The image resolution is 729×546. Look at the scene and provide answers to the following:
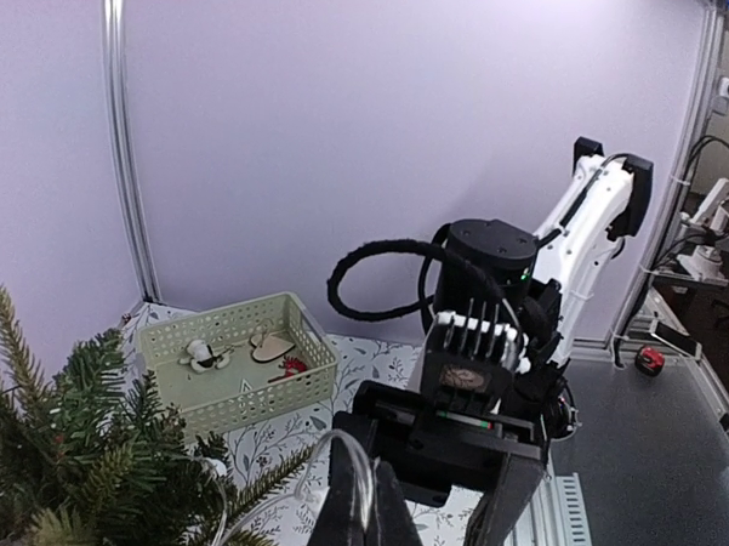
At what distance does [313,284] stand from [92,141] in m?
0.511

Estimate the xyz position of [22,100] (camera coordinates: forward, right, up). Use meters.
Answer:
(0.430, -0.508, 0.256)

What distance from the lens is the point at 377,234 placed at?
736mm

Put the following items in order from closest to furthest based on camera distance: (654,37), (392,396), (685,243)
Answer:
(392,396)
(654,37)
(685,243)

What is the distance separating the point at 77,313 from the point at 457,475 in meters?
0.732

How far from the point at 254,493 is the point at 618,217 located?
1.487 ft

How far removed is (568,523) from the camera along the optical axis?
1.464ft

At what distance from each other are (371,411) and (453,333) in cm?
8.5

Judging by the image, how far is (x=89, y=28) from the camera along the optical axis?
521mm

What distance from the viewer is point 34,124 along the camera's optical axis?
467 millimetres

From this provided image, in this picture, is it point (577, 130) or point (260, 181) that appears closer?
point (577, 130)

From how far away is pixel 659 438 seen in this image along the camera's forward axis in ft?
1.832

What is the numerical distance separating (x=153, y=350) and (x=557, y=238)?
63.9cm

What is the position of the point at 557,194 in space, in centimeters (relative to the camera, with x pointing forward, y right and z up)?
(64.6, 32.9, 13.3)

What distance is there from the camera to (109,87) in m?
0.619

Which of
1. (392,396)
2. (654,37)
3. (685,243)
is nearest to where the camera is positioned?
(392,396)

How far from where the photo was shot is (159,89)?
2.110 feet

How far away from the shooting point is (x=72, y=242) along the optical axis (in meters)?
0.608

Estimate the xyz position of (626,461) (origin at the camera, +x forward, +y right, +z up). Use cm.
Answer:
(52.7, 42.1, -30.4)

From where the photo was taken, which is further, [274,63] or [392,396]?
[274,63]

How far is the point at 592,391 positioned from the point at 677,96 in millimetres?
547

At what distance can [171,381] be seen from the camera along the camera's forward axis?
0.633m
